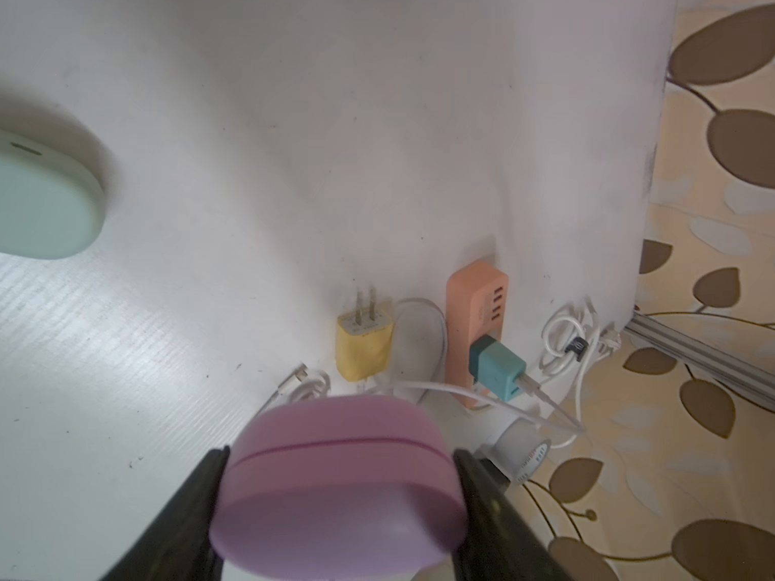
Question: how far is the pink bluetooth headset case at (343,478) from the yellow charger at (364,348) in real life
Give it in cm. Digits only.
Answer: 19.3

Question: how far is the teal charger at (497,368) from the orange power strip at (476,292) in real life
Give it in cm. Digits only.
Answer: 6.9

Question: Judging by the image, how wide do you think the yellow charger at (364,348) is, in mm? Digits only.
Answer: 44

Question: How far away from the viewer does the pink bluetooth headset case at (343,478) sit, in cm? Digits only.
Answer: 6.5

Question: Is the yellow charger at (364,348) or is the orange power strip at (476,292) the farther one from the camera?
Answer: orange power strip

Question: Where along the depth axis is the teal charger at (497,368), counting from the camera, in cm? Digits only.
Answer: 30.9

